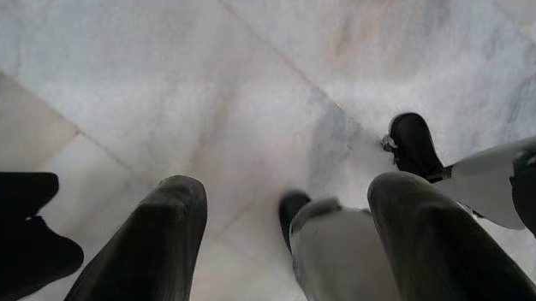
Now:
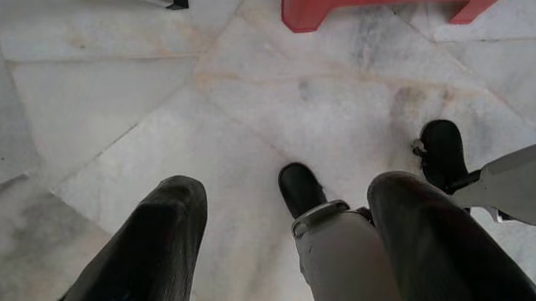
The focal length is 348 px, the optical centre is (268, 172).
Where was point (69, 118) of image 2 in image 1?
out of view
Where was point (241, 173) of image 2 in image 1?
[186, 32]
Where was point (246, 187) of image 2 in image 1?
[190, 48]
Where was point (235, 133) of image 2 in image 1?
out of view
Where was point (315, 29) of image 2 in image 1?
out of view
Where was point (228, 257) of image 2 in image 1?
[167, 127]
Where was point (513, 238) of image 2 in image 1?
[471, 123]
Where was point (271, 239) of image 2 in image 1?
[216, 109]
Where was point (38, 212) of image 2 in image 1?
out of view
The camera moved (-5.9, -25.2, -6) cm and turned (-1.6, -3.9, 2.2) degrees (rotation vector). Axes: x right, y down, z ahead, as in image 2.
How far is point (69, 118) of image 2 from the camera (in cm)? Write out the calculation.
Same point in image 1: out of view, so can't triangulate
Depth by eye ~ 63.3 cm
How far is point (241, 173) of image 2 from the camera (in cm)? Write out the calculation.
Same point in image 1: (186, 32)
Lens distortion: small
Without the rotation = (186, 32) rotated by (1.6, 3.9, -2.2) degrees = (204, 25)
Shift in y = 25 - 173 = -148 px
Pixels from centre = 25 - 172 = -147 px
Depth = (focal length * move down - pixels from centre * move ahead) / shift = (348 * (-25.2) - (-147) * (-6)) / (-148) = (-8769.6 - 882) / (-148) = -9651.6 / (-148) = 65.2 cm
